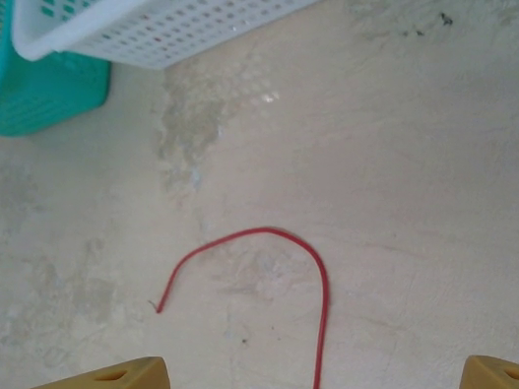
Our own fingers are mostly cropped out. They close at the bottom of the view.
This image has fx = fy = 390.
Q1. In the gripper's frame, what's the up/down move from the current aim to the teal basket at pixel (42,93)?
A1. up: 3 cm

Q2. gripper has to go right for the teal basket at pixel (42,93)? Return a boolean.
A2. false

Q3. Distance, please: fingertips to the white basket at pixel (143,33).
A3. 29 cm

